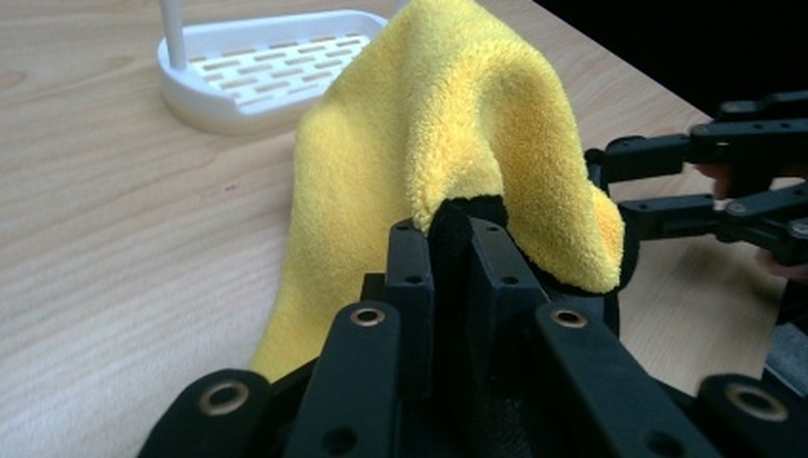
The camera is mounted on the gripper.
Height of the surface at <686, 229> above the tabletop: 0.056 meters
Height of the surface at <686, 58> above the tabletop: 0.021 meters
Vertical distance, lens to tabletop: 0.162 meters
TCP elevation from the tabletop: 0.076 meters
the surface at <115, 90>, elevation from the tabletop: 0.000 meters
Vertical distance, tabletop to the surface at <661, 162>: 0.058 meters
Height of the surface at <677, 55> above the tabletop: 0.020 meters
